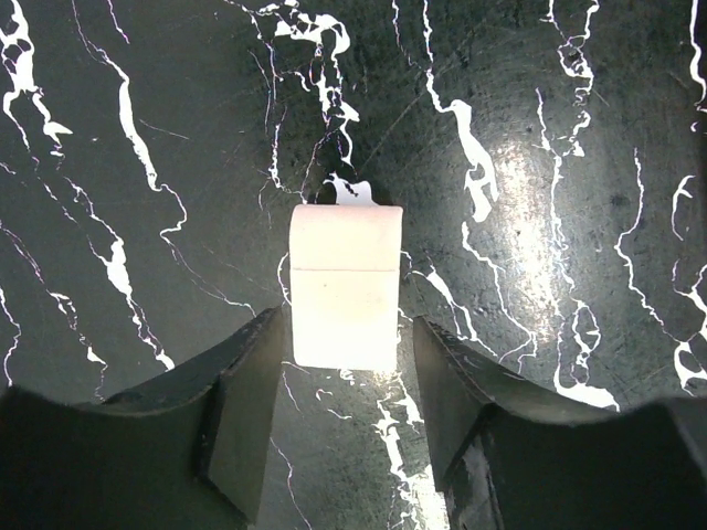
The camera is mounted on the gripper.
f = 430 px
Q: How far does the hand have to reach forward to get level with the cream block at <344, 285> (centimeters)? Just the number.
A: 2.3
